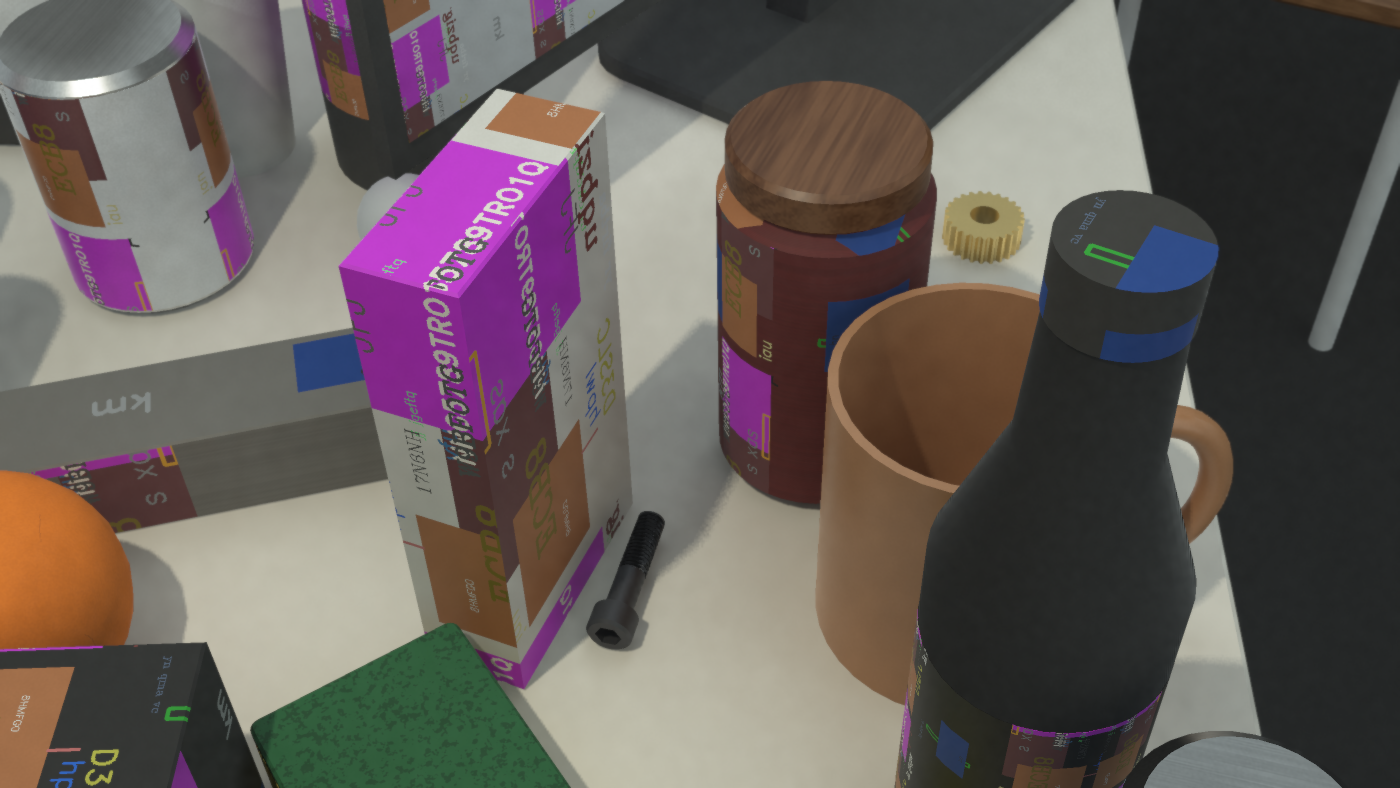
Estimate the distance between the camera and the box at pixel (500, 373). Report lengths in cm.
41.0 cm.
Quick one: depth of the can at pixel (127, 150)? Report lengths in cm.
56.8 cm.
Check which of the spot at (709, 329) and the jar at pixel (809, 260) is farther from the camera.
The spot at (709, 329).
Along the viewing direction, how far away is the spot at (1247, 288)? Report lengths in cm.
193.5 cm.
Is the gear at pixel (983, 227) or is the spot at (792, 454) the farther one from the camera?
The gear at pixel (983, 227).
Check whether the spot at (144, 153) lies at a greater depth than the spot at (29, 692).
Yes.
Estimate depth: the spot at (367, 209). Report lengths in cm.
61.8 cm.
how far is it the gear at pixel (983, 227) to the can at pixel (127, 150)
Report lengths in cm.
33.6 cm.
